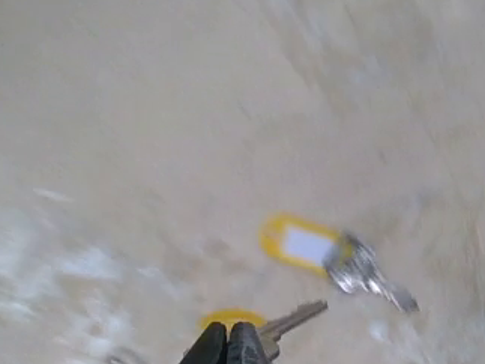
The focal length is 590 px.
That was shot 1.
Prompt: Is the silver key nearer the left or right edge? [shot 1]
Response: right

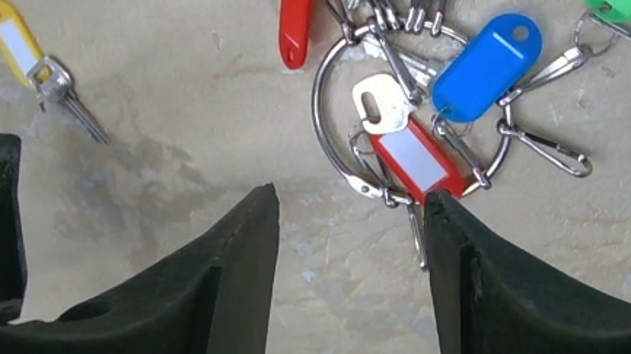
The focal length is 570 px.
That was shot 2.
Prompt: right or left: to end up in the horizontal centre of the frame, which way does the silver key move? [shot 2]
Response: right

